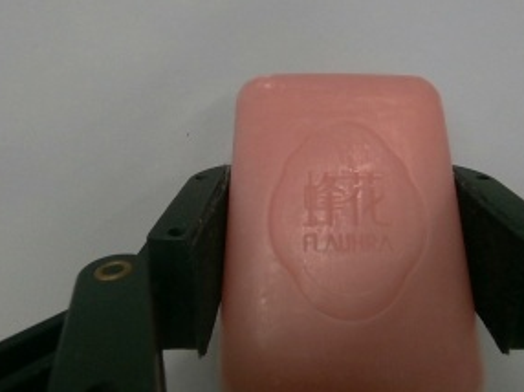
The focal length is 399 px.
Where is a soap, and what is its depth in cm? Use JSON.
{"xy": [350, 228], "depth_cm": 7.3}
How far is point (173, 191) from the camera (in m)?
0.117
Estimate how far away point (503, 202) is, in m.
0.076
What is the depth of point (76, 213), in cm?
11.5
